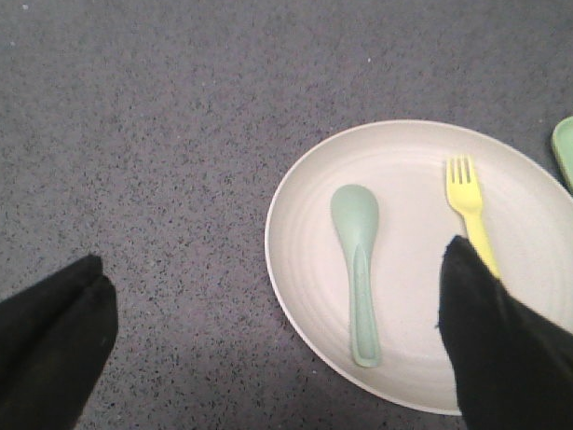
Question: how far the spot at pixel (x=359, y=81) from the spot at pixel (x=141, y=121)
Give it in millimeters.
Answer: It comes to 217 mm.

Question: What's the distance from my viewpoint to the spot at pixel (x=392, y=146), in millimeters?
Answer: Estimated at 385 mm.

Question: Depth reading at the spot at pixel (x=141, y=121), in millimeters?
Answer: About 433 mm from the camera.

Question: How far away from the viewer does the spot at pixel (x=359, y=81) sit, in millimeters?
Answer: 454 mm.

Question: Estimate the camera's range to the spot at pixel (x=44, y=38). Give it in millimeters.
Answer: The spot at pixel (x=44, y=38) sits about 514 mm away.

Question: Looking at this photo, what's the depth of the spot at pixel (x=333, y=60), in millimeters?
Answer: About 476 mm from the camera.

